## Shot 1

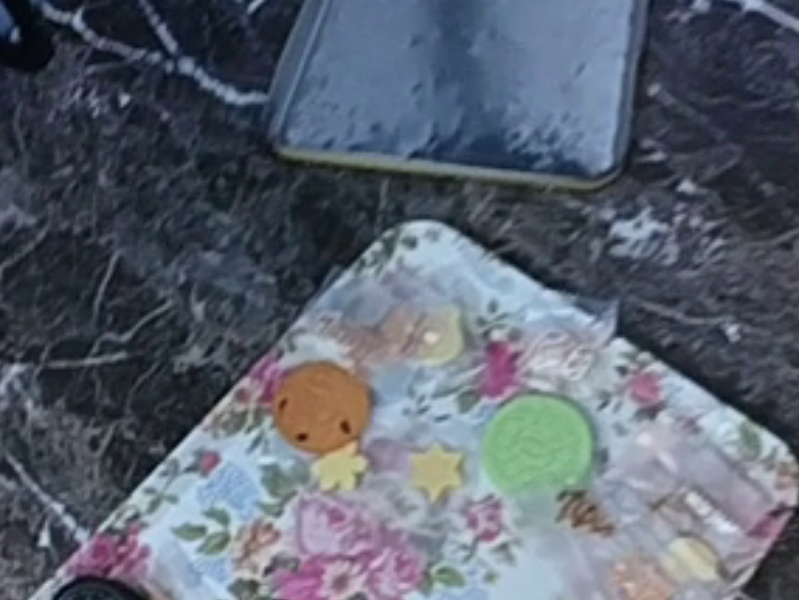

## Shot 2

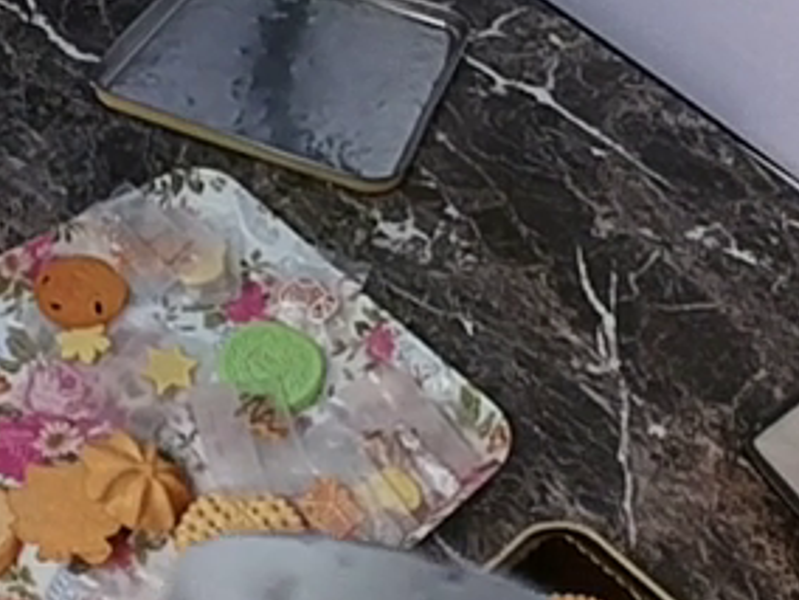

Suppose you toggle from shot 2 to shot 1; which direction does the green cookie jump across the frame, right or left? Right.
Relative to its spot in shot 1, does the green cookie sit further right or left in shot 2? Left.
